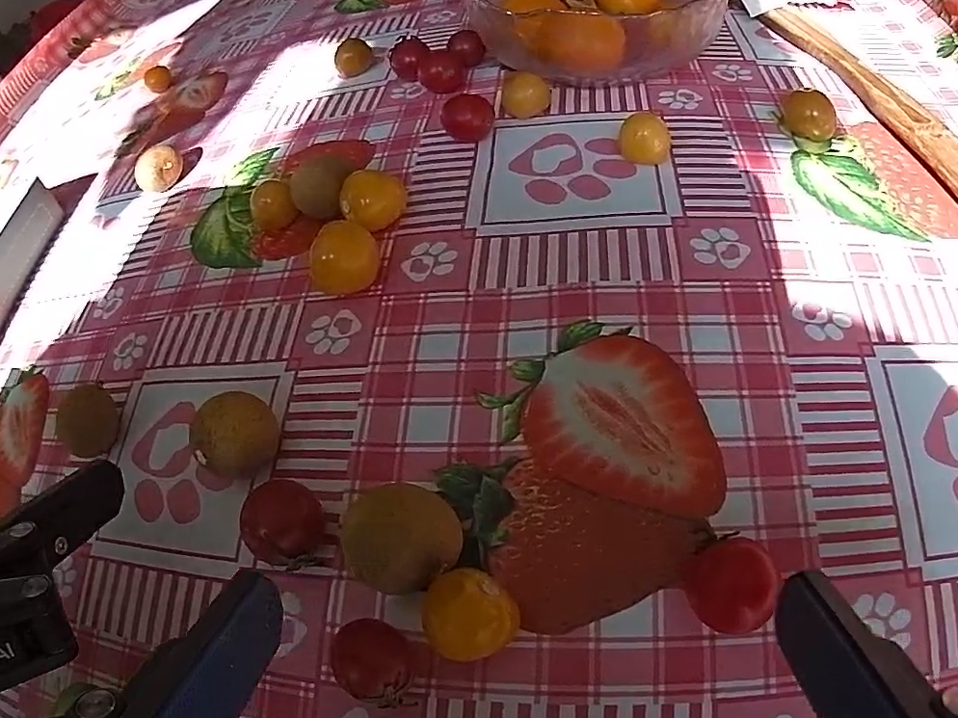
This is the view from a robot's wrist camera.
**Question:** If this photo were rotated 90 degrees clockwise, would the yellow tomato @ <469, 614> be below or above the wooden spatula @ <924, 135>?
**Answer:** above

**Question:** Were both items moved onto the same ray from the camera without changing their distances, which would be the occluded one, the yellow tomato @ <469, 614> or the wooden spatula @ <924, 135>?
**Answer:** the wooden spatula

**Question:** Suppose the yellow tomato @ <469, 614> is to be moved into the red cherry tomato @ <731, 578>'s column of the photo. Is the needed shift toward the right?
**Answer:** yes

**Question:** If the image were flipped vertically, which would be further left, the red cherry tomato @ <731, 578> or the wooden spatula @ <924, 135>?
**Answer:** the red cherry tomato

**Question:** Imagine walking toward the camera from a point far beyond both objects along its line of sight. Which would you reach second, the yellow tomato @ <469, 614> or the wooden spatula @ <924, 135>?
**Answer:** the yellow tomato

